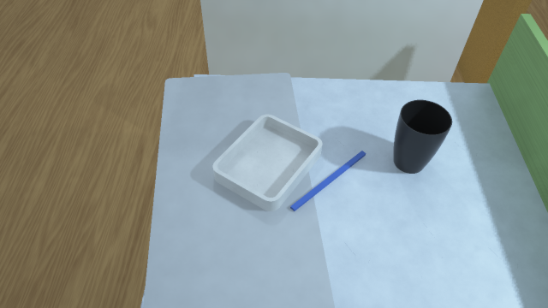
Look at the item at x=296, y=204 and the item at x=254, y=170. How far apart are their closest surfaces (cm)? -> 1.7
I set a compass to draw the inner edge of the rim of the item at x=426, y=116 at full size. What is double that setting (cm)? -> 8.9
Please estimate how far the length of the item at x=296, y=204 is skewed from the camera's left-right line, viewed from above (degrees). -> 43
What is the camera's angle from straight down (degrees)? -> 41
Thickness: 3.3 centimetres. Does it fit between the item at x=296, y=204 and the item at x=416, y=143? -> Yes
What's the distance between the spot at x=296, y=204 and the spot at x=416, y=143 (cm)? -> 24.3
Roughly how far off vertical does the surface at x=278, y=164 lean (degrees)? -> 90
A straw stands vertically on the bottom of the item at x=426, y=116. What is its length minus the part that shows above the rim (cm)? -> 12.0
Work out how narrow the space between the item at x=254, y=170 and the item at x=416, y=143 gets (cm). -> 13.9
